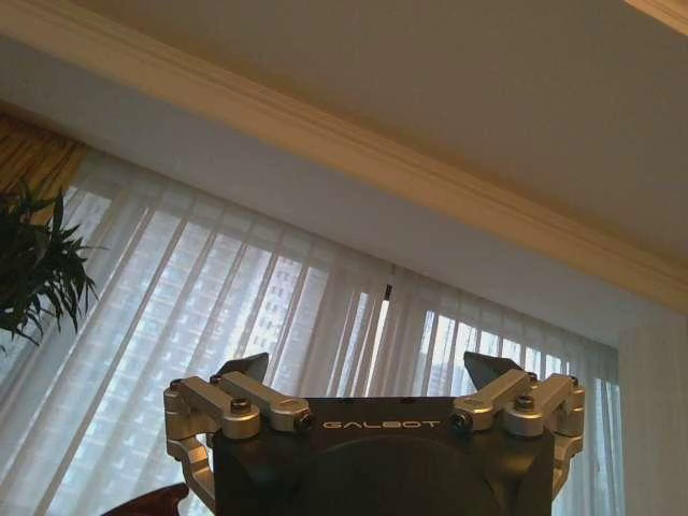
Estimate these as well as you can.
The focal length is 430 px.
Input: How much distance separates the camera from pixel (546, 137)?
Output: 165.0 cm
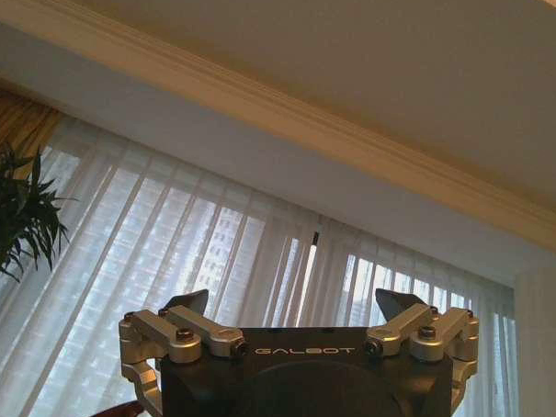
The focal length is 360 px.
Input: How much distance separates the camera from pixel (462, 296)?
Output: 288.8 cm
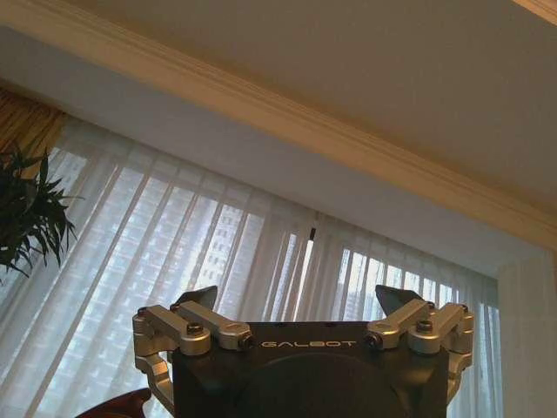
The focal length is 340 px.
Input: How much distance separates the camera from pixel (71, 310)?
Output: 201.6 cm
